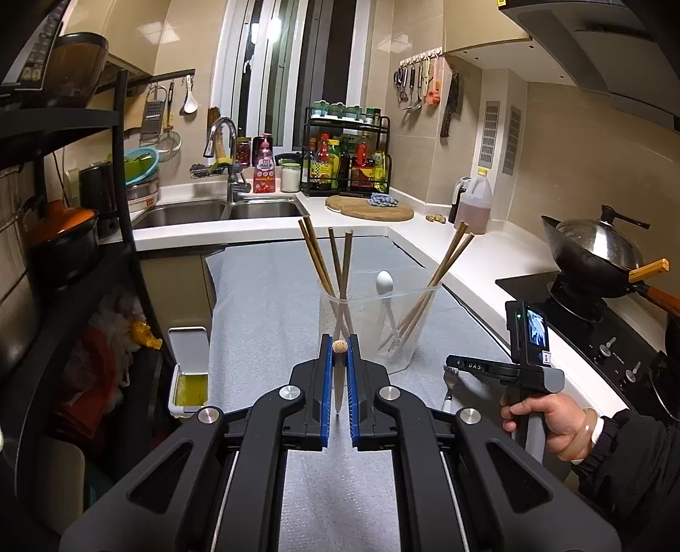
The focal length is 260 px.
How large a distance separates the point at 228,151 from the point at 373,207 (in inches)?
28.28

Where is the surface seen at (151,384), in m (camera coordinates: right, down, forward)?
(-0.579, 0.332, 0.592)

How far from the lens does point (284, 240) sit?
0.759 m

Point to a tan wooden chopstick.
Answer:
(339,374)

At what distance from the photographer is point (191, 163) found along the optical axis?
100.7 cm

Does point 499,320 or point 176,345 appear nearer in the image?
point 499,320

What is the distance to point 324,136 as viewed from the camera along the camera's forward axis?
1.043 metres

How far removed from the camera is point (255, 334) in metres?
0.414

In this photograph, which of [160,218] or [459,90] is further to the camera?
[160,218]

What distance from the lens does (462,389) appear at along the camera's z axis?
340 millimetres

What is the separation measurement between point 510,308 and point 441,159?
0.810 metres

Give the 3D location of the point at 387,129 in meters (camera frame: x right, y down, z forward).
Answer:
(0.230, -0.722, 1.125)

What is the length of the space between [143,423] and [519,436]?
81.3 centimetres

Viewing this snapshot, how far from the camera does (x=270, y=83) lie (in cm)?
102.4

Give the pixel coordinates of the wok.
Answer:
(595, 254)

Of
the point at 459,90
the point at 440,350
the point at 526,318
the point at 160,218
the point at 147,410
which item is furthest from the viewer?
the point at 160,218

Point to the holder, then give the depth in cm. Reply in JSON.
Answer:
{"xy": [378, 327], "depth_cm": 30.7}

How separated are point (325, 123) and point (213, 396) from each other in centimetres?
112.2

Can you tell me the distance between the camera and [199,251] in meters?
0.683

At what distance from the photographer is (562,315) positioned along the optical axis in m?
0.429
